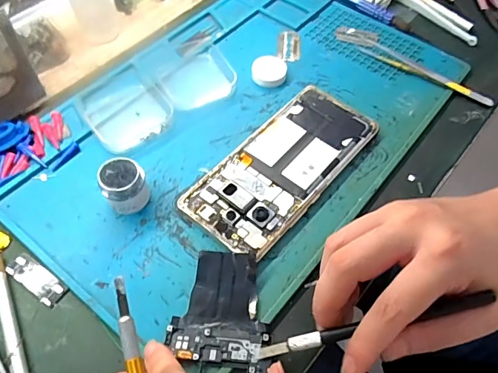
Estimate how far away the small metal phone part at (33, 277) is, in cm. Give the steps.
Edges: (10, 259), (60, 300)
Physical span across the line of sight ≈ 4.3 cm
Span in the image = √((60 − 10)² + (300 − 259)²) = 65 px
Focal length ≈ 420 px
Depth = focal length × physical span / span in the image = 420 × 4.3 / 65 = 27.8 cm
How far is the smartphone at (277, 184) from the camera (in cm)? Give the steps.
Edges: (342, 104), (213, 238)
Physical span across the line of sight ≈ 14.4 cm
Span in the image = √((342 − 213)² + (238 − 104)²) = 186 px
Depth = focal length × physical span / span in the image = 420 × 14.4 / 186 = 32.5 cm
